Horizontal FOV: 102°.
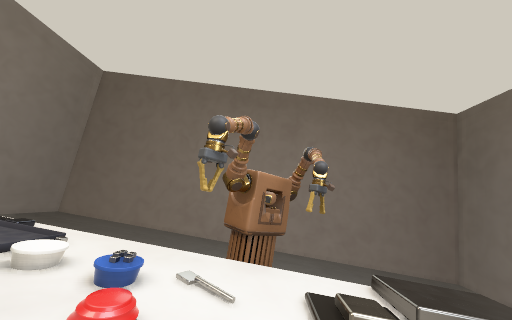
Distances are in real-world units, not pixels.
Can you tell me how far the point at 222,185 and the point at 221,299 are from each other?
15.652 feet

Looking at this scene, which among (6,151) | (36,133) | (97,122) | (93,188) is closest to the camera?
(6,151)

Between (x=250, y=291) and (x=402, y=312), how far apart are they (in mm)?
450

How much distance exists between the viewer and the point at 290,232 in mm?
4948

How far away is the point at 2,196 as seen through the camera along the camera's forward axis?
4178mm

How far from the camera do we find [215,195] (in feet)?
17.08

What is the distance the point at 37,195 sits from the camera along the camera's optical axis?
481.0cm

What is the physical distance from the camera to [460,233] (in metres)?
4.71

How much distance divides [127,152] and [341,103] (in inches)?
227.48

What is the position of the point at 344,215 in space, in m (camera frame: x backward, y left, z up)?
(-4.957, -2.092, -1.312)

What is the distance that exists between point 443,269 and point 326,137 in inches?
152.33

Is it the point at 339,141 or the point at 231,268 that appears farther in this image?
the point at 339,141

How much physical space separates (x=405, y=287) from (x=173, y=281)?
75.4 centimetres

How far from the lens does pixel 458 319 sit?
551 millimetres

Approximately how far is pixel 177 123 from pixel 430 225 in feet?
21.82

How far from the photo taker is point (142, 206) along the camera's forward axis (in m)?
5.25

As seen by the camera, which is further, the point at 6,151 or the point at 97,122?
the point at 97,122

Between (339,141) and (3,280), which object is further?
(339,141)

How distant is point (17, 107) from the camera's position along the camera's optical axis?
4205 millimetres

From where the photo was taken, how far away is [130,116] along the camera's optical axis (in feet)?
18.81

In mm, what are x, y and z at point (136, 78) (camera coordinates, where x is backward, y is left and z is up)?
(-5949, 3391, 2312)

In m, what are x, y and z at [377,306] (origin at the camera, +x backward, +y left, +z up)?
(-0.512, -0.296, -0.357)

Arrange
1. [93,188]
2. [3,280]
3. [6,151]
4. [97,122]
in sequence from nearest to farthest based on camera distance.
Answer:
[3,280] → [6,151] → [93,188] → [97,122]
